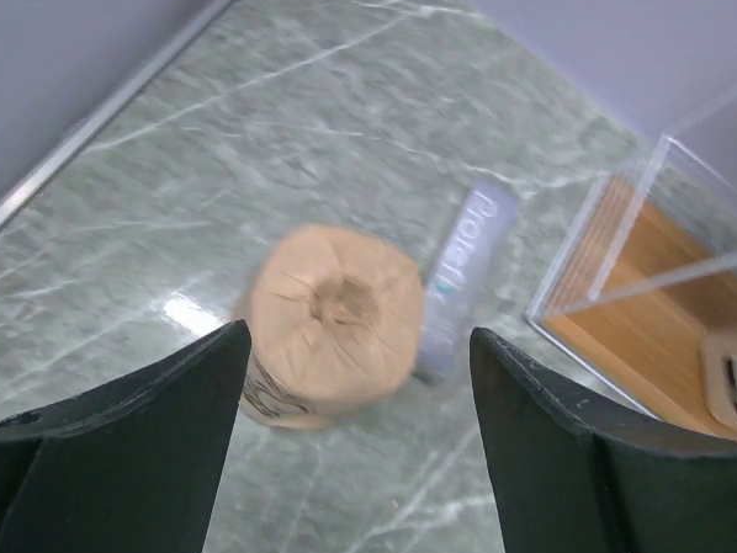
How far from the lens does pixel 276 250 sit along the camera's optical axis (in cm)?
27.4

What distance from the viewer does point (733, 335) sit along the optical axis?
437 mm

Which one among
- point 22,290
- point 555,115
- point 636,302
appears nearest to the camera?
point 22,290

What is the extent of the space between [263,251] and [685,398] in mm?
412

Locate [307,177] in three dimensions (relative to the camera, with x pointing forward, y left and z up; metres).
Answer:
(0.411, 0.052, 0.084)

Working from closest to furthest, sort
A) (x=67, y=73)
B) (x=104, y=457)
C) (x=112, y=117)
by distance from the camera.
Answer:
1. (x=104, y=457)
2. (x=67, y=73)
3. (x=112, y=117)

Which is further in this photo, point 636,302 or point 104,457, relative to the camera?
point 636,302

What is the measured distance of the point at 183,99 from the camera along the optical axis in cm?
39.8

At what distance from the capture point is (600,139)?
51.4cm

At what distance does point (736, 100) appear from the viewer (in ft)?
1.486

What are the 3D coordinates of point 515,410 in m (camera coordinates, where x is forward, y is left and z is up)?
(0.099, -0.031, -0.028)

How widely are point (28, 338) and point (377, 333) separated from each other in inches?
9.57

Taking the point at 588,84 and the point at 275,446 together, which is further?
the point at 588,84

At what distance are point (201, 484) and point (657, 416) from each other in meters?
0.458

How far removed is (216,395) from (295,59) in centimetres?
38.7

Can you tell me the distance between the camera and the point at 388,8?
0.479m

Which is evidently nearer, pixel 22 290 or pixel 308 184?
pixel 22 290

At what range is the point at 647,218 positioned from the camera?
1.602 ft

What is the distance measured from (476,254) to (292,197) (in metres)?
0.159

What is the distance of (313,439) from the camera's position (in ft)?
1.185

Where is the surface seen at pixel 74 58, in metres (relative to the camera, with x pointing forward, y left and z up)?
(0.354, 0.215, 0.160)

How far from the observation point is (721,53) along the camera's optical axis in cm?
42.9

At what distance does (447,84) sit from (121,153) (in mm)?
304
